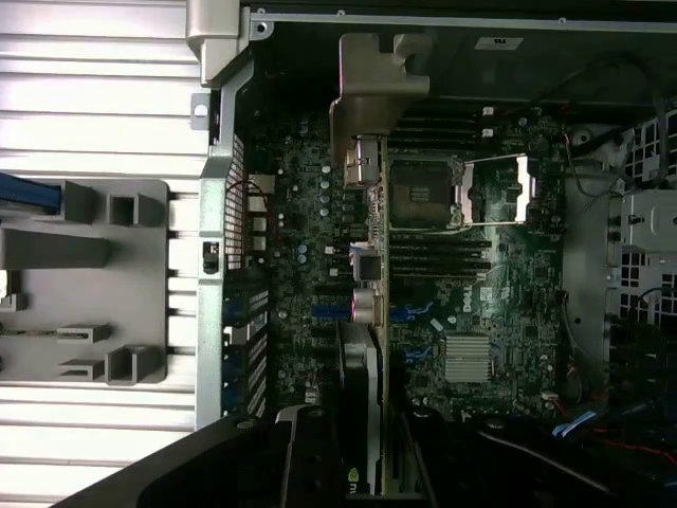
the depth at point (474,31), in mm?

271 mm

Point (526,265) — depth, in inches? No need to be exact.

16 in

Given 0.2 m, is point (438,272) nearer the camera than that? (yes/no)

no

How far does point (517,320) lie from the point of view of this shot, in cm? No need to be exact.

41 cm

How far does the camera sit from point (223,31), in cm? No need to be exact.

26 cm

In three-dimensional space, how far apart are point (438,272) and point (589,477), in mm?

333 mm

